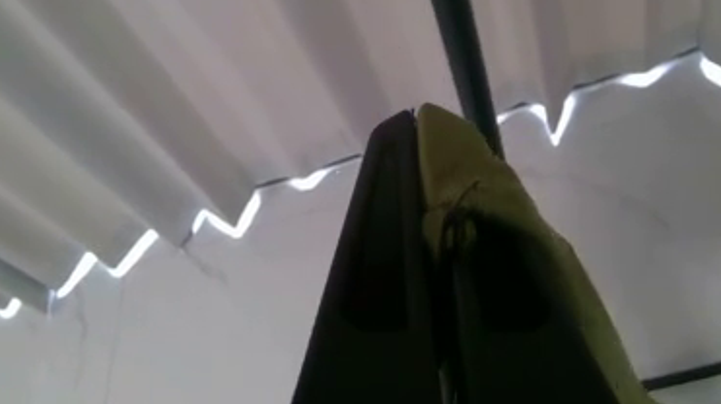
Seen from the camera, the surface at (107, 119) lies at a depth of 1.30 meters.
The distance from the camera to the surface at (708, 387) is 1.06 meters.
From the lens, the surface at (140, 185) is about 1.47 meters away.
The distance from the camera to the surface at (148, 311) is 1.54 meters.
The distance from the surface at (140, 185) to the surface at (708, 387) is 1.21 meters.
In the real scene, the surface at (694, 340) and the surface at (148, 311) are separated by 1.17 meters, point to point.
Relative to the camera, the surface at (694, 340) sits at a depth of 1.11 meters.
A straight line from the surface at (107, 119) to the surface at (269, 127) would be 0.35 meters long.
